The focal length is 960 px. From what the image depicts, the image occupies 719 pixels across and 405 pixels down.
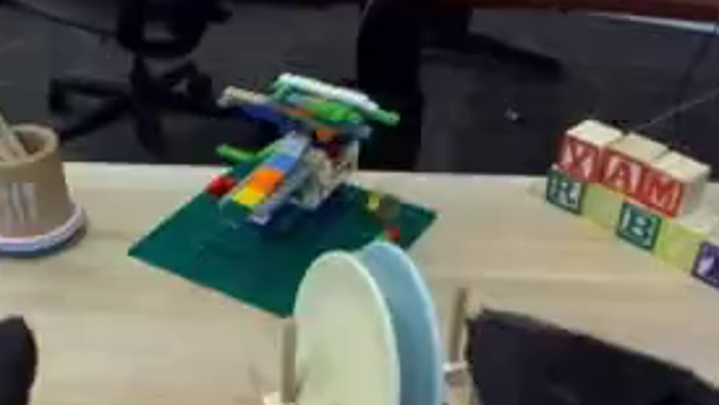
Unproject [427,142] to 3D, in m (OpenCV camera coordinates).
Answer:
(0.172, -0.156, 2.583)

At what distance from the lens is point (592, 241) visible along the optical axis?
69.7 cm

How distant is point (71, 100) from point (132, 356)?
223.9cm

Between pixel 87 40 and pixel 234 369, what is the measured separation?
2.68m

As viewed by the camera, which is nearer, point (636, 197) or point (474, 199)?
point (636, 197)

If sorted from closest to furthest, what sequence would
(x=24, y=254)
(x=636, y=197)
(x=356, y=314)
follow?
(x=356, y=314) → (x=24, y=254) → (x=636, y=197)

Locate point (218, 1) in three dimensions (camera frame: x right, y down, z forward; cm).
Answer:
(-31.6, -44.5, 212.8)

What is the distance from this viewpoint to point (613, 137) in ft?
2.30

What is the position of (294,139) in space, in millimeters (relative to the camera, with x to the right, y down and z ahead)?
(-44, -41, 627)

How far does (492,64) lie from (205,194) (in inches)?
94.07

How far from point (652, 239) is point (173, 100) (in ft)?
6.40

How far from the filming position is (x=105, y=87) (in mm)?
2598

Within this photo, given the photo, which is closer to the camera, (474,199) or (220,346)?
(220,346)

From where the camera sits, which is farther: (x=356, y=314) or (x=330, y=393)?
(x=330, y=393)

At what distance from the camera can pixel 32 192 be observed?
615 mm

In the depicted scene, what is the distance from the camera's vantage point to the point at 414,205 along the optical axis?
2.354 feet

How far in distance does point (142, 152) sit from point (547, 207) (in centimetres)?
187.0

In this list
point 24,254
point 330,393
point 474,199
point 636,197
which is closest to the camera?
point 330,393

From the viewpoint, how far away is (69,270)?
2.046 ft

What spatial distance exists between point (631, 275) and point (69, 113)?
2.22 meters

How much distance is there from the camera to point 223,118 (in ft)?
8.47

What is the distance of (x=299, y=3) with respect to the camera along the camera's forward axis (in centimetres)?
331.2

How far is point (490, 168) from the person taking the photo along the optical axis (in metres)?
2.49
